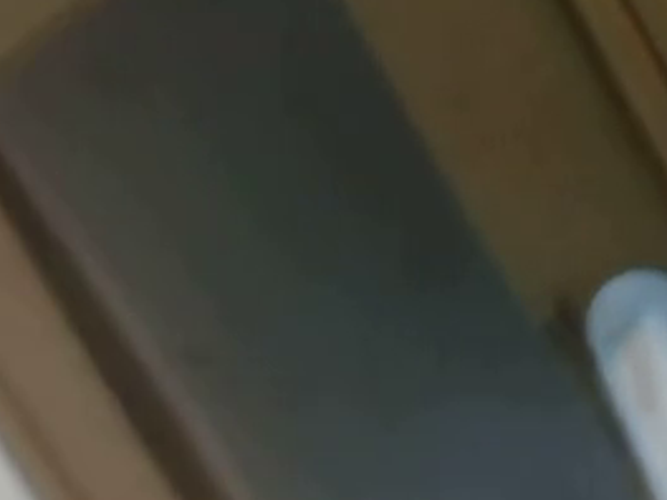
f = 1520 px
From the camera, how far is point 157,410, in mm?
247
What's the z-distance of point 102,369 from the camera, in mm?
250
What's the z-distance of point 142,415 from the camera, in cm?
24.9
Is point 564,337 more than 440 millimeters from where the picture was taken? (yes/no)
no
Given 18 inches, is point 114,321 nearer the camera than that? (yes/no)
yes
